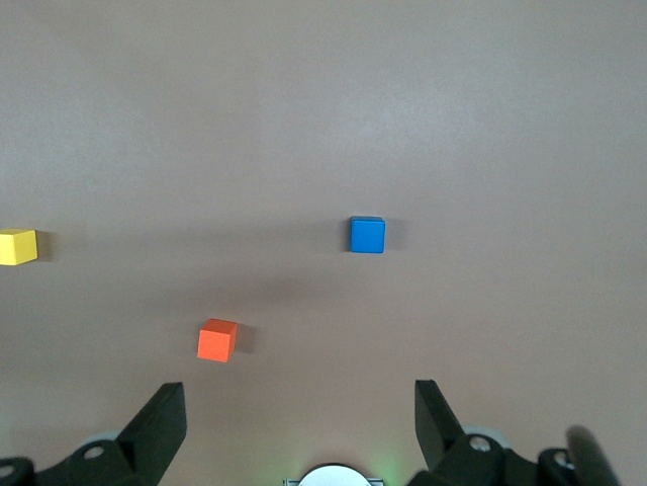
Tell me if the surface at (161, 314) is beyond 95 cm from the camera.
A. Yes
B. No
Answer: B
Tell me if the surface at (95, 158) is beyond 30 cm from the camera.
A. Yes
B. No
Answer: A
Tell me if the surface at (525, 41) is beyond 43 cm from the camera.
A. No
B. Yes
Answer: B
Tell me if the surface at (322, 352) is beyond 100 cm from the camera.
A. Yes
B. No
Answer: B
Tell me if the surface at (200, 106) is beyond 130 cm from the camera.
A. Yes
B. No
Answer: B
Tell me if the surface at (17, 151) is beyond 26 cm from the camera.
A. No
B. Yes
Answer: B
